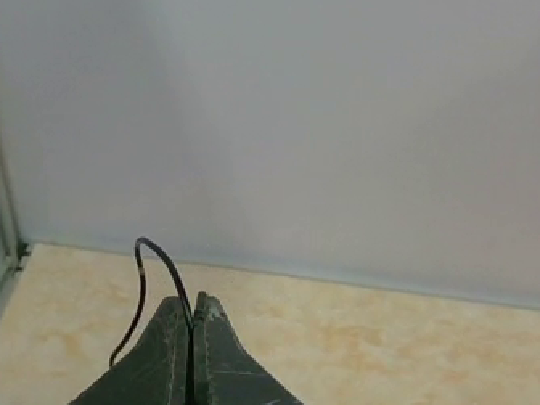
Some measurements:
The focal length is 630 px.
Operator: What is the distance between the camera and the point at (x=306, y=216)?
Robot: Maybe 81.2 cm.
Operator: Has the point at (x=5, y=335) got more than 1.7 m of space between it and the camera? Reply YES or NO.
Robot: NO
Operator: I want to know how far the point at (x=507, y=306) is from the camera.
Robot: The camera is 86.8 cm from the point at (x=507, y=306).
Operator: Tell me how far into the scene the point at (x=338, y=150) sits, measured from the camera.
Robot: Somewhere near 74.4 cm.
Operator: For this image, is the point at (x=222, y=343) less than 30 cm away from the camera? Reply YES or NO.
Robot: YES
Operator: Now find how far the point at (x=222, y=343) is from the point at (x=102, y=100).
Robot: About 64.9 cm apart.
